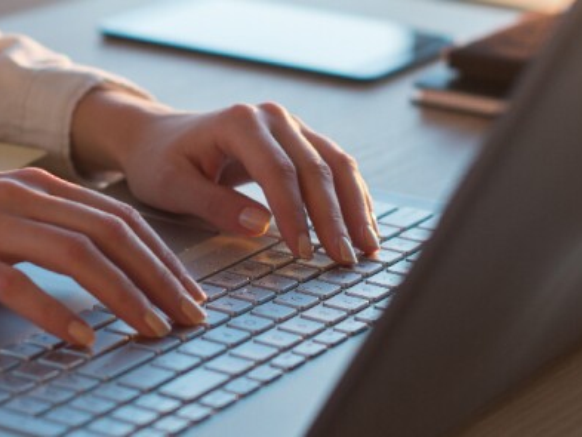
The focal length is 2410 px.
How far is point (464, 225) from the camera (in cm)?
68.3
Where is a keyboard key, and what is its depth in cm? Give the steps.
Location: (116, 363)
Endpoints: (80, 374), (153, 351)
Size in pixels = √((153 − 80)² + (374 − 351)²) = 77 px
True size ≈ 2.5 cm
Distance from the camera = focal length × true size ÷ size in pixels = 2410 × 2.5 ÷ 77 = 78.2 cm
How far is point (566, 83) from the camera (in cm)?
68.6
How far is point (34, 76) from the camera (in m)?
1.09
